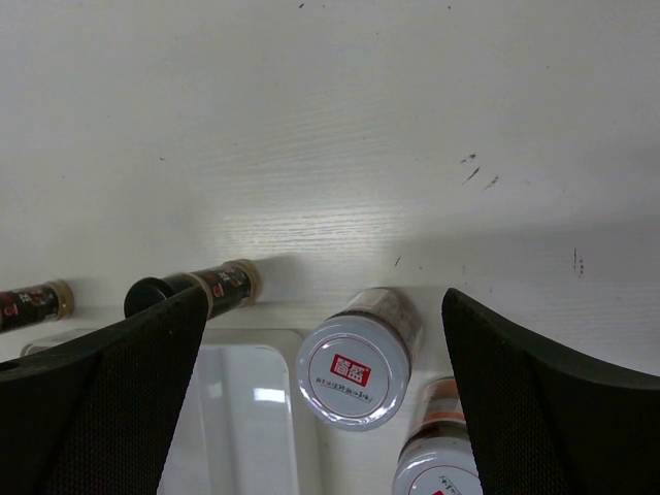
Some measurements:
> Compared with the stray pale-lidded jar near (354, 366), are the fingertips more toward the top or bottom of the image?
top
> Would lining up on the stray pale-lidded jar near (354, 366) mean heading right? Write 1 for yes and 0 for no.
1
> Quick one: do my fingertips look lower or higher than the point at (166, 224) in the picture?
lower
